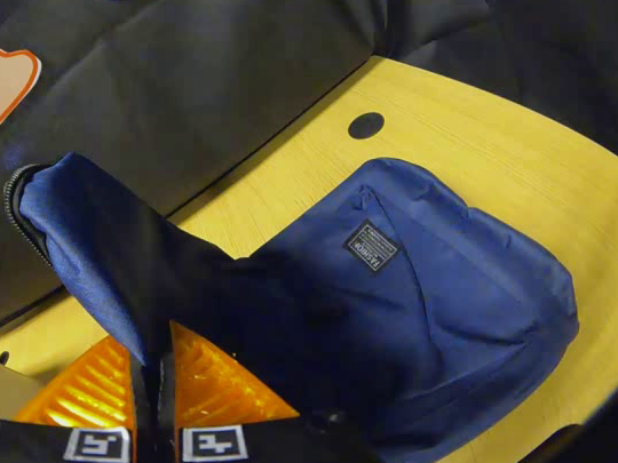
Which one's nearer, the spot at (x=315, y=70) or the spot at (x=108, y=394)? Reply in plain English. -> The spot at (x=108, y=394), by the look of it.
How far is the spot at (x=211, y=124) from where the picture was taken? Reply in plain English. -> The spot at (x=211, y=124) sits about 50.1 centimetres away.
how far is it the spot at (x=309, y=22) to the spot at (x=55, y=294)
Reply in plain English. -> ~68.7 centimetres
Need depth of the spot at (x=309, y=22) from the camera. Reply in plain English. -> 48.9 centimetres from the camera.
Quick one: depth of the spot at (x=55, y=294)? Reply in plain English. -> I'd estimate 53.4 centimetres.
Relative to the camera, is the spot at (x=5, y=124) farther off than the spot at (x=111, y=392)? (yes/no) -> yes
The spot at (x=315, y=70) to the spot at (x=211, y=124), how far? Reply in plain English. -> About 20.9 centimetres.
